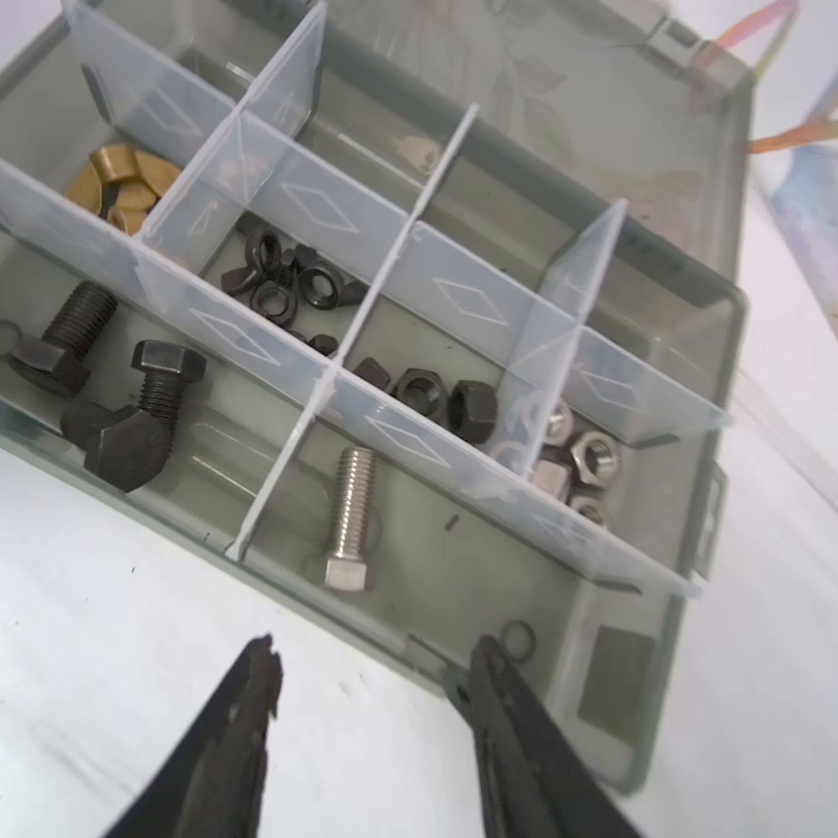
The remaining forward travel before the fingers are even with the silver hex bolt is 86 mm.
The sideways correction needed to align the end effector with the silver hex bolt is 6 mm to the left.
